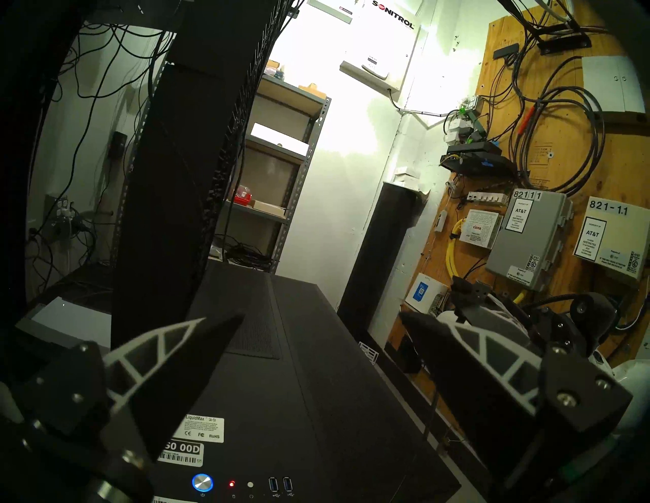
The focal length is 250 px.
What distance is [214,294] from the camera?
496 millimetres

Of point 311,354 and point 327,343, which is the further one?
point 327,343

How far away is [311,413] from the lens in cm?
28.4

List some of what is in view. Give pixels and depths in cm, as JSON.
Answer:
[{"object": "white stickers", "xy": [203, 429], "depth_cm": 21.2}, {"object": "red light", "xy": [231, 483], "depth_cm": 16.9}]

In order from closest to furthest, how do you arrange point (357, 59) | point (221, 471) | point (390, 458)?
1. point (221, 471)
2. point (390, 458)
3. point (357, 59)

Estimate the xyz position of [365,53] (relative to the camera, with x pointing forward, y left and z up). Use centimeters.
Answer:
(156.2, -29.3, 137.2)

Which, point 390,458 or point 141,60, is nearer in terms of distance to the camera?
point 390,458

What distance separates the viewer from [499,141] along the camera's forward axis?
1.178 metres

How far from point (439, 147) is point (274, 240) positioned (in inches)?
53.04

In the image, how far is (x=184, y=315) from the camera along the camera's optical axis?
0.469 meters

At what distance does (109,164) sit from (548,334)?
1973mm

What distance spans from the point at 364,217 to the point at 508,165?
3.560 feet

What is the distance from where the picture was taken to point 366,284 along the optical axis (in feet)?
5.933

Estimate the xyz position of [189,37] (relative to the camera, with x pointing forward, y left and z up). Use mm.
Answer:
(344, 227, 361)

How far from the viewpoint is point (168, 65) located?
35.2cm

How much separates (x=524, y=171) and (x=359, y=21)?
4.937 ft

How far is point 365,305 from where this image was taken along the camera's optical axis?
1.837 m

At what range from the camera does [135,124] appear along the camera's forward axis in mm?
1435
